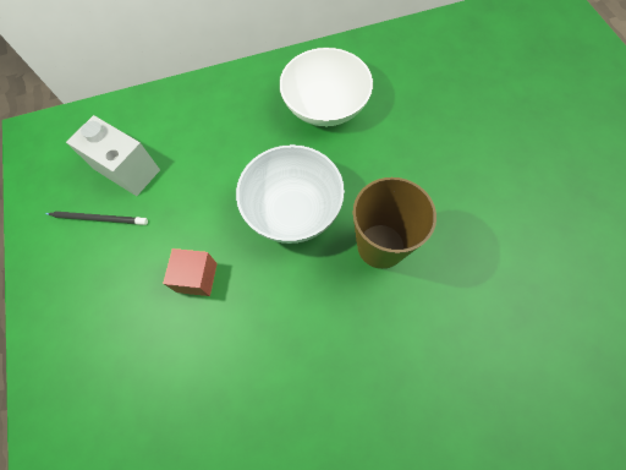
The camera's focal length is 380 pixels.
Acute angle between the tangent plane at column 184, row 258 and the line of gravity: 90 deg
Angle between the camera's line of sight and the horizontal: 68 deg
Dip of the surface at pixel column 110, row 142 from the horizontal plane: 1 deg
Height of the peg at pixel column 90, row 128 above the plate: 1.2 centimetres
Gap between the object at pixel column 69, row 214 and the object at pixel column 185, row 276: 7.6 centimetres
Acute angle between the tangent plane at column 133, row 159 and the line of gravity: 1 deg
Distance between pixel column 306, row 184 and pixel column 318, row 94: 16.1 centimetres
